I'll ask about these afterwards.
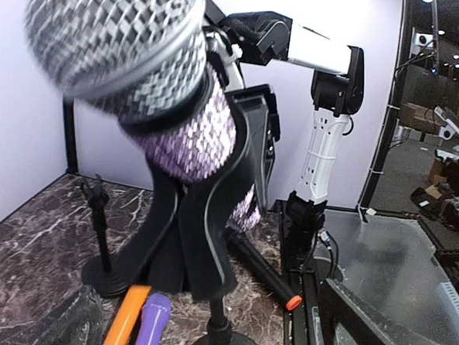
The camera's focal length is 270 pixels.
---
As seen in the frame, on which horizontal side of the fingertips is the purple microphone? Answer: left
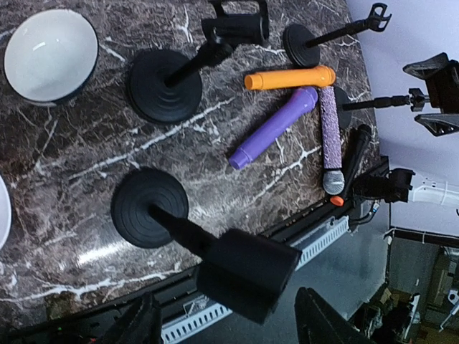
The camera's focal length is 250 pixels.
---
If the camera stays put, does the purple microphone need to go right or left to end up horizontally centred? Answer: left
